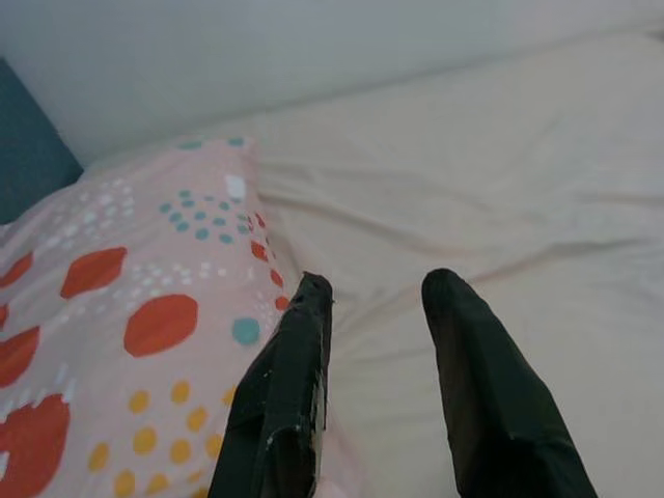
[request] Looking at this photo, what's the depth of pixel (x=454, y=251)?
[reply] 0.440 m.
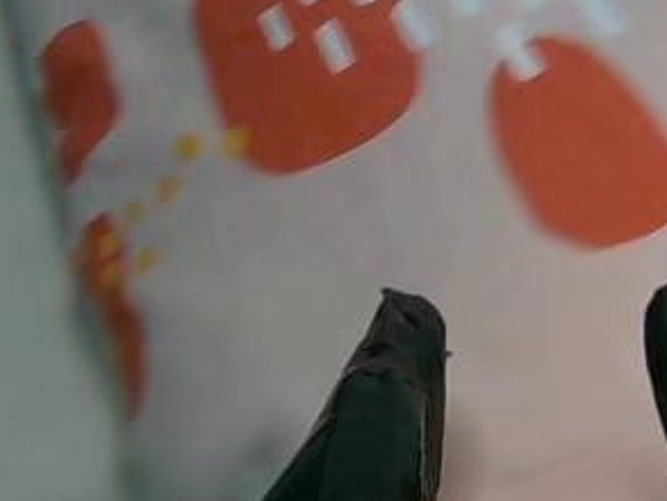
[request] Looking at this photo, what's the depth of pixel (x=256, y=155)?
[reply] 0.227 m.
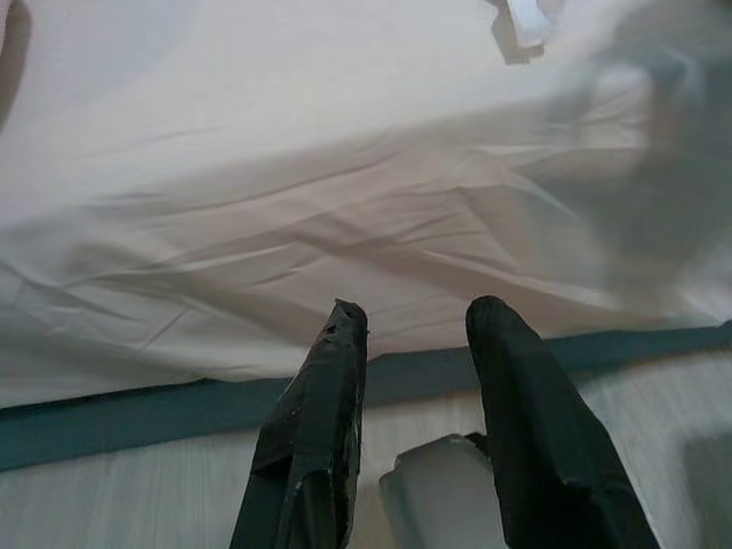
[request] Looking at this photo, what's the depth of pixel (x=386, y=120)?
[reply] 0.251 m.
